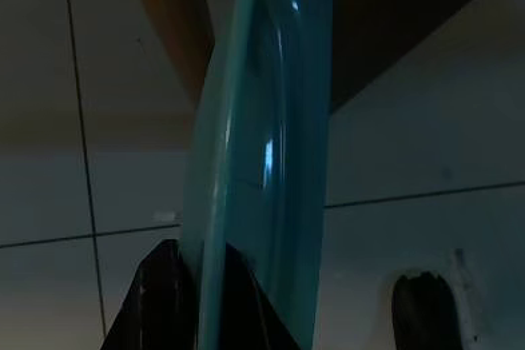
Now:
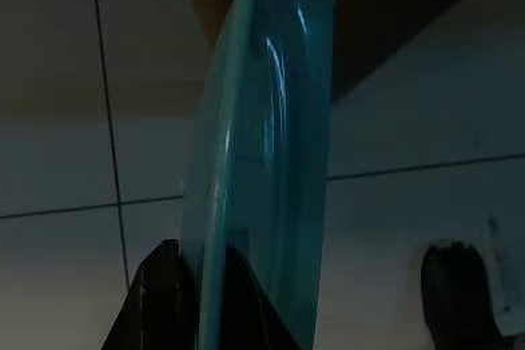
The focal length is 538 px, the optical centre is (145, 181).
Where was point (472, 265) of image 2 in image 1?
[441, 295]
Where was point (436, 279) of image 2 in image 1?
[406, 310]
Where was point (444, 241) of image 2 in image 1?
[413, 271]
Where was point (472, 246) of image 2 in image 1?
[440, 276]
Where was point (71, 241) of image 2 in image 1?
[47, 272]
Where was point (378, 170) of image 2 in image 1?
[349, 202]
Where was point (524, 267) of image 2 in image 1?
[491, 297]
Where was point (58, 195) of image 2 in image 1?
[34, 227]
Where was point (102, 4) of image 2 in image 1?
[79, 39]
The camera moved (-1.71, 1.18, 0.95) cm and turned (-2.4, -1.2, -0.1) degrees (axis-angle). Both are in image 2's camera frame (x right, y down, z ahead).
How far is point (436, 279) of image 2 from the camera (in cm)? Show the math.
Same point in image 1: (406, 310)
Lens distortion: small
Without the rotation = (406, 310) rotated by (2.4, 1.2, 0.1) degrees = (417, 288)
Parallax in x = 417 - 436 = -19 px
Pixels from centre = 417 - 145 = 272 px
Depth = (focal length × move right - pixels from centre × move ahead) / parallax = (538 × (-1.71) - 272 × 0.95) / (-19) = (-919.98 - 258.4) / (-19) = -1178.38 / (-19) = 62.0 cm
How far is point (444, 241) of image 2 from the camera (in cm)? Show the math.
Same point in image 1: (413, 271)
Lens distortion: small
Without the rotation = (413, 271) rotated by (2.4, 1.2, 0.1) degrees = (425, 249)
Parallax in x = 425 - 444 = -19 px
Pixels from centre = 425 - 145 = 280 px
Depth = (focal length × move right - pixels from centre × move ahead) / parallax = (538 × (-1.71) - 280 × 0.95) / (-19) = (-919.98 - 266) / (-19) = -1185.98 / (-19) = 62.4 cm
